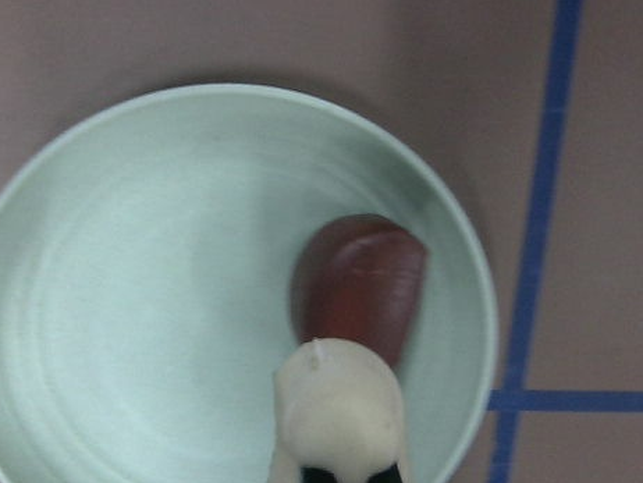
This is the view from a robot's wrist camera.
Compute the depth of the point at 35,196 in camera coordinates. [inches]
The distance between the lens and the point at 35,196 is 8.8 inches.
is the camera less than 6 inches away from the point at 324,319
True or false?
false
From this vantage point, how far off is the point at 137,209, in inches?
The camera sees the point at 137,209 at a depth of 9.6 inches.
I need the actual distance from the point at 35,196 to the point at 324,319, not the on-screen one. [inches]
Measured point to point, the point at 35,196 and the point at 324,319 are 4.4 inches apart.
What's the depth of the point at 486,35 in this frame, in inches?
Seen from the camera, the point at 486,35 lies at a depth of 9.6 inches.
